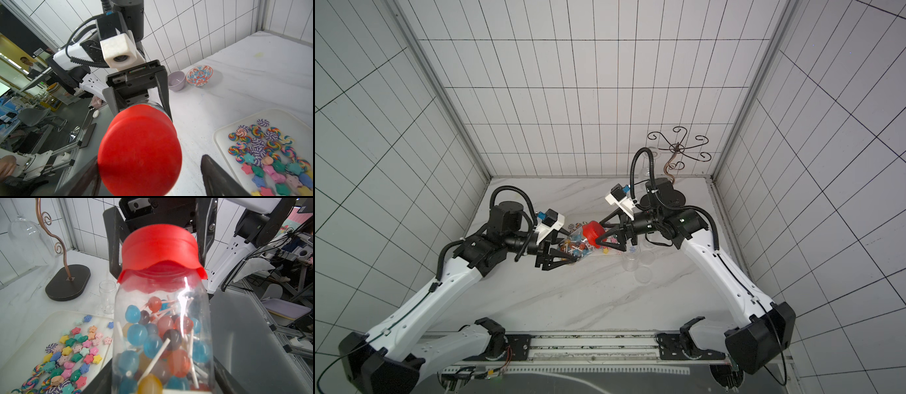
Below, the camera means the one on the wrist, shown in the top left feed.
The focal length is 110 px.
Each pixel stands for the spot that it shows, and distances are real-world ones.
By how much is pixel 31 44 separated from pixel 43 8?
27.4 cm

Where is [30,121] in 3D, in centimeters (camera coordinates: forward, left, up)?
(186.9, 208.0, -38.2)

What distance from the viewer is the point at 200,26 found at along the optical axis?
59.9 centimetres

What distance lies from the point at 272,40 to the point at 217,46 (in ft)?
0.771

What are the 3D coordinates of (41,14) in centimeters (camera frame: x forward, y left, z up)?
(51.1, 52.0, 36.2)

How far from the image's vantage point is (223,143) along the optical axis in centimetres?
35.7

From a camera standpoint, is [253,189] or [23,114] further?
[23,114]

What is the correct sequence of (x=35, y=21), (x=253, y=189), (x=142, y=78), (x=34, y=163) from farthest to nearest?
(x=34, y=163)
(x=35, y=21)
(x=253, y=189)
(x=142, y=78)

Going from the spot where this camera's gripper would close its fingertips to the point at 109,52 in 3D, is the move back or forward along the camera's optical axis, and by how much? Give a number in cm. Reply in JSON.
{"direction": "forward", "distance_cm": 2.2}

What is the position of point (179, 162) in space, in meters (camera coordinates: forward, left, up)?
(0.078, -0.020, -0.043)

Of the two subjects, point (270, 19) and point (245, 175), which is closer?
point (245, 175)

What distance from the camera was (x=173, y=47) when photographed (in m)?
0.658

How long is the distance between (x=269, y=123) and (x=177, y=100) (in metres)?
0.329

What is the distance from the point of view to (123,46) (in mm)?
116

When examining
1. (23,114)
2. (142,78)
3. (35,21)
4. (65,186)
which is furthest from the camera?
(23,114)

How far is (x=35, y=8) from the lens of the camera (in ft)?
1.622

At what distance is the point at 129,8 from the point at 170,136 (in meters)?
0.199

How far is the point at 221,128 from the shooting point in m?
0.381

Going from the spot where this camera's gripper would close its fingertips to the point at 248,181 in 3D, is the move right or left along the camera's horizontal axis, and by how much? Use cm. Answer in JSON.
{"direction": "right", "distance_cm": 25.0}

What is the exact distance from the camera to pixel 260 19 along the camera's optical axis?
57.8 centimetres

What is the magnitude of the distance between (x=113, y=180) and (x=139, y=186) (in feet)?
0.060

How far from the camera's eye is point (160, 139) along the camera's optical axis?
7.6cm

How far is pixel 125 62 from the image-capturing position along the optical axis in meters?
0.137

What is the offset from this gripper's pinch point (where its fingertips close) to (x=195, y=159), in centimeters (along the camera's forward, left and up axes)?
(27.4, -14.6, -14.3)

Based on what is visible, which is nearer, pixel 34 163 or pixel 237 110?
pixel 237 110

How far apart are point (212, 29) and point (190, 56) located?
0.559 ft

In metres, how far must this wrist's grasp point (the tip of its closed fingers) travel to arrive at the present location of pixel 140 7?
0.217
